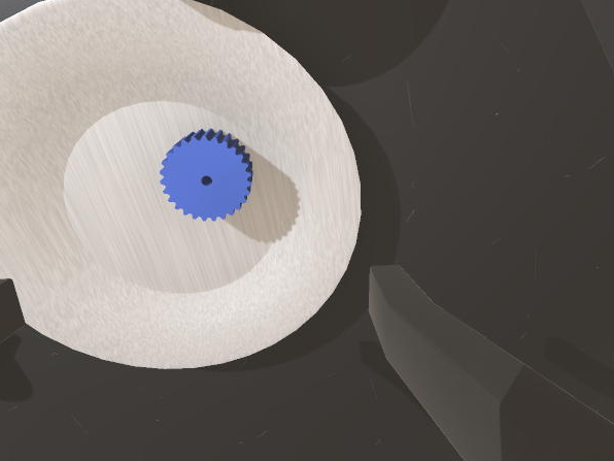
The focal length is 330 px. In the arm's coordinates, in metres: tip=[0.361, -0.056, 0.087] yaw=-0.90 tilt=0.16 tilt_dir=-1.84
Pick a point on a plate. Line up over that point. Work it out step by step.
Plate: at (102, 199)
Going straight down, the gripper lands at: (224, 201)
Error right in the image ≈ -0.071 m
Error up in the image ≈ -0.002 m
Image right, in the arm's axes = (cos(yaw), sin(yaw)) = (cos(-0.90), sin(-0.90)) = (0.622, -0.783)
Image up, in the arm's axes = (-sin(yaw), cos(yaw)) = (0.783, 0.622)
Move = error right × image right + error up × image up = -0.071 × (0.622, -0.783) + (-0.002) × (0.783, 0.622) = (-0.046, 0.054) m
Target = tip + move = (0.361, -0.056) + (-0.046, 0.054) = (0.315, -0.002) m
Length of the move = √((-0.046)² + 0.054²) = 0.071 m
Already lined up (within 0.02 m)? 0.071 ≥ 0.02, so no
